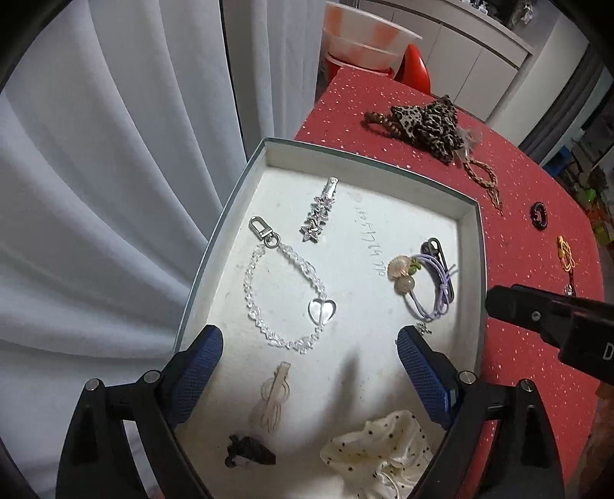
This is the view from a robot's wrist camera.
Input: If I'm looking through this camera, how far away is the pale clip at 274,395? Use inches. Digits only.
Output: 6
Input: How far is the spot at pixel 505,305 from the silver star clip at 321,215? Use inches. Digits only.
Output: 6
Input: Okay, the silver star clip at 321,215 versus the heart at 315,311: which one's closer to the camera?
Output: heart
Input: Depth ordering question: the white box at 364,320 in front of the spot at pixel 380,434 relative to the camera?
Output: No.
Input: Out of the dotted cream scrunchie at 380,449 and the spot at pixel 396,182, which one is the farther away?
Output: spot at pixel 396,182
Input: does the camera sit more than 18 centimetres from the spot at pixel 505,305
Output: No.
